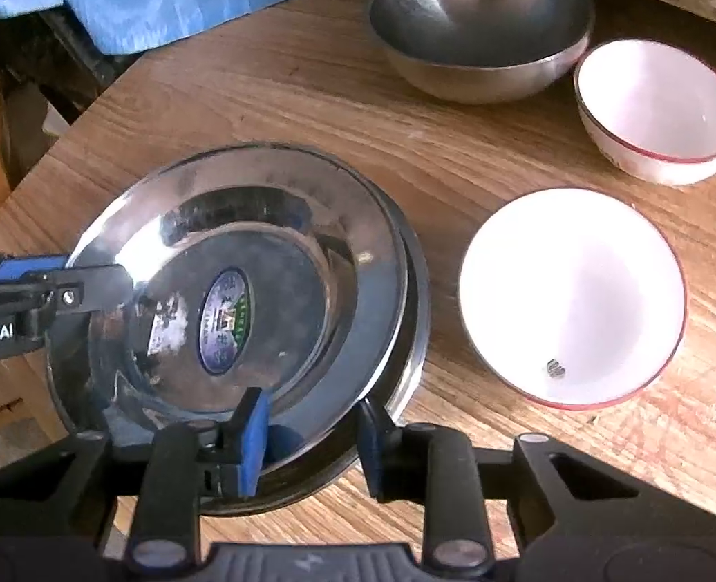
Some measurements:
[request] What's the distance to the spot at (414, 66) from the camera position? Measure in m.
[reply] 0.227 metres.
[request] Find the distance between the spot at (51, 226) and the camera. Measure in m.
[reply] 0.312 metres.
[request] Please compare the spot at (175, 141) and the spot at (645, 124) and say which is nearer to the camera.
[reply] The spot at (645, 124).
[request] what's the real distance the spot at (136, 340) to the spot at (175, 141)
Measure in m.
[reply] 0.181 metres.
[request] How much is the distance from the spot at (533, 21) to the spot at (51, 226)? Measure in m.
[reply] 0.338 metres.
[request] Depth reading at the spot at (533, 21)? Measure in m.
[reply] 0.240 metres.
